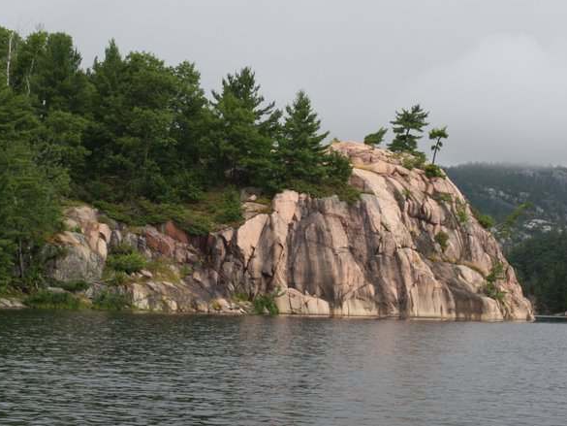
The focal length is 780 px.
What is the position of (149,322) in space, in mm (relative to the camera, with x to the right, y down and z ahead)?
(-12127, 9942, 70603)

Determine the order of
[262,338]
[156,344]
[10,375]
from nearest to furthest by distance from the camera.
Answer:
1. [10,375]
2. [156,344]
3. [262,338]

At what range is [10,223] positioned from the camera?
7905 centimetres

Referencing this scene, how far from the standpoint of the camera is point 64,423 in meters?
25.0

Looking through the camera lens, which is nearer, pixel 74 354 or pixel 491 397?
pixel 491 397

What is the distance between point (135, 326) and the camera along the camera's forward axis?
64798mm

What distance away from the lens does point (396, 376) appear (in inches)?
1602

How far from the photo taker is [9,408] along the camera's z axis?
27.1 metres

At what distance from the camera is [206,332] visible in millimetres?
63641

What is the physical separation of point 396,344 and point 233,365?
21.6m

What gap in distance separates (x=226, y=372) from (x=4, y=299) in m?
47.4

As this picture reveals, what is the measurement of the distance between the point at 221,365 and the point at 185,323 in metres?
31.3

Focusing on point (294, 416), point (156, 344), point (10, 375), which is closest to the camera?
point (294, 416)

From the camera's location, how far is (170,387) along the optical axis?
109 feet

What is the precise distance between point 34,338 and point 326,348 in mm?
19585

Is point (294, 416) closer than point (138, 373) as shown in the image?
Yes

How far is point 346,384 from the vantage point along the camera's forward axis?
3680 centimetres

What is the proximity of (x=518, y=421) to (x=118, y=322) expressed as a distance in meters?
45.2

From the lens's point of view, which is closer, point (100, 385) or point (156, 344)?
point (100, 385)

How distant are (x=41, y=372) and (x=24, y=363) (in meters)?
3.00

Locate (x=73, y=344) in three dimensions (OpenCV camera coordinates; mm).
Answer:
(-12786, 8021, 47229)

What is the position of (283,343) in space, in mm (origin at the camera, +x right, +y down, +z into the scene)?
(-4, 9607, 57652)

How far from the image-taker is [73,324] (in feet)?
204
